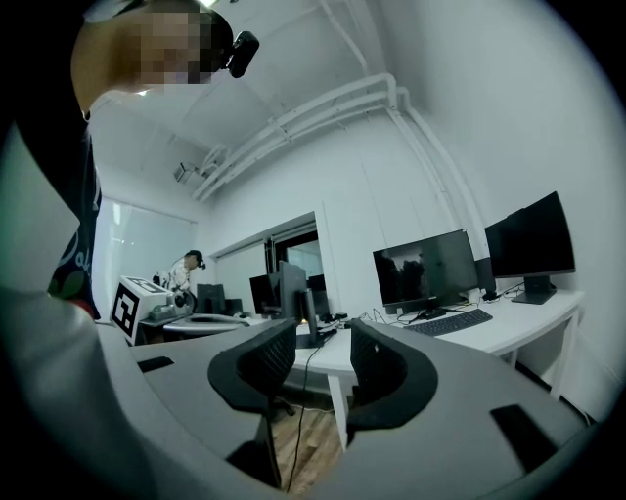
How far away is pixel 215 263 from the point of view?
246.6 centimetres

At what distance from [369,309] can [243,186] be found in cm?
255.0

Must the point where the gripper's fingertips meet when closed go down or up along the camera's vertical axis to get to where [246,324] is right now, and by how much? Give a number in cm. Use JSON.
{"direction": "down", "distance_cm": 4.0}

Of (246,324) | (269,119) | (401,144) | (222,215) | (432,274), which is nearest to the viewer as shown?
(246,324)

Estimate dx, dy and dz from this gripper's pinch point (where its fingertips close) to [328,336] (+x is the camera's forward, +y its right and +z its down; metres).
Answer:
(0.680, 0.066, 0.461)

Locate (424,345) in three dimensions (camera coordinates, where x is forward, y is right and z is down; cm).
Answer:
(6.0, 5.6, 5.1)

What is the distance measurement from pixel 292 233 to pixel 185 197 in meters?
2.345

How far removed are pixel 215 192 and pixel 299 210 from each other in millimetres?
2457

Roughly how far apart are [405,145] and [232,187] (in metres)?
2.786

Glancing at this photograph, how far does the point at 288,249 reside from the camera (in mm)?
1844

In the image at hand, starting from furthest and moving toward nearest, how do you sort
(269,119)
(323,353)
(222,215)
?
(222,215) > (269,119) > (323,353)

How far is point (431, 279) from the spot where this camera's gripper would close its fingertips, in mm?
937

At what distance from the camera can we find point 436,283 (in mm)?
719

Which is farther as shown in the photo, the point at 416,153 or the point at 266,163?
the point at 266,163

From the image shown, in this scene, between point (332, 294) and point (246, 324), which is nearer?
point (246, 324)

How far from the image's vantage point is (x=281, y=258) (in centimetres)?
187.1

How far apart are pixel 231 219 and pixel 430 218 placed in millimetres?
2618

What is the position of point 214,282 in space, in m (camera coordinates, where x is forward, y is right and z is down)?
(2.361, -1.906, 0.628)

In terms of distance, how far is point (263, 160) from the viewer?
2.114 m

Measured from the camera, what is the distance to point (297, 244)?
178.1 centimetres

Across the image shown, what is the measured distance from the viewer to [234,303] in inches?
68.54

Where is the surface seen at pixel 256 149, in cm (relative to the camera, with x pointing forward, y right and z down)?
(170.1, -83.4, -135.0)

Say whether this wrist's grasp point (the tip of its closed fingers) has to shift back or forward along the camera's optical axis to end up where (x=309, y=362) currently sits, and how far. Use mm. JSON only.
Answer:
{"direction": "forward", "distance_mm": 415}

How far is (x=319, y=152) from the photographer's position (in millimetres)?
1598

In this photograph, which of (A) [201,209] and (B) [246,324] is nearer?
(B) [246,324]

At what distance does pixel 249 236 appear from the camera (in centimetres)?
187.1

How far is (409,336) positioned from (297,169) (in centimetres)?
195.7
